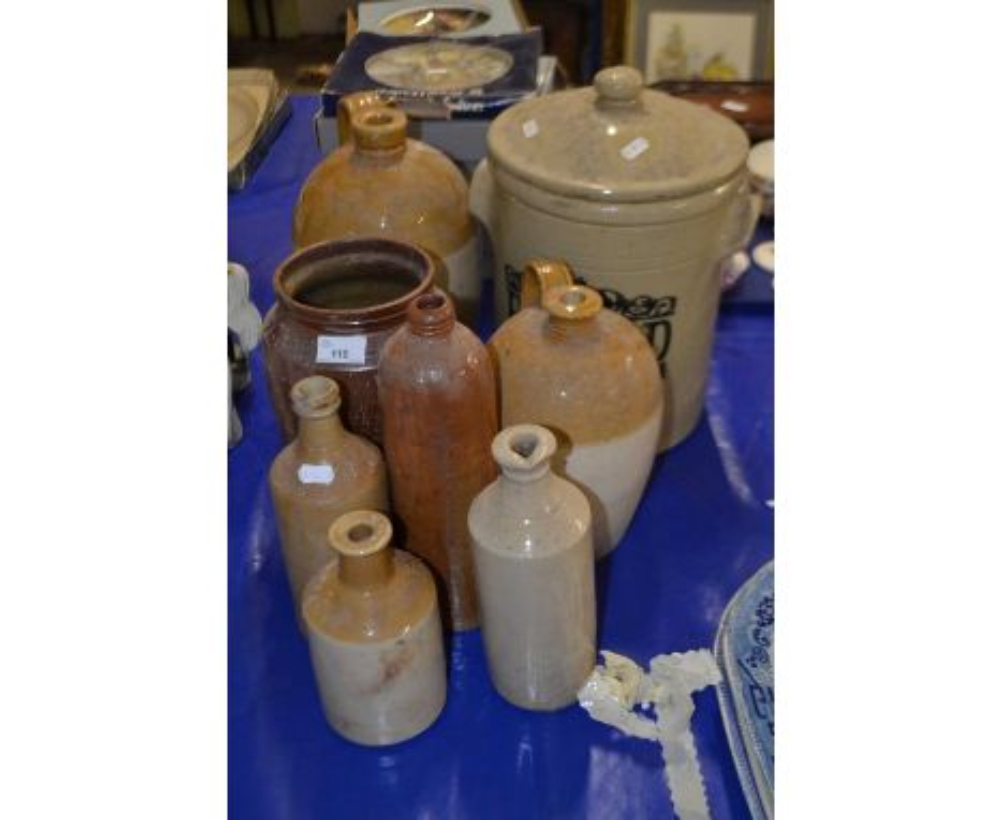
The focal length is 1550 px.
A ruler laid along the cream stoneware bottle seen at (535, 574) would read about 0.8 feet.
To grasp the cream stoneware bottle seen at (535, 574), the gripper must open about 0.3 feet.
The overall length of the crock lid works out to 0.8 feet.
The cream stoneware bottle seen at (535, 574) lies at a distance from the crock lid seen at (616, 142) of about 1.5 feet.
In the depth comparison of the cream stoneware bottle seen at (535, 574) and the crock lid, the closer one is the cream stoneware bottle.
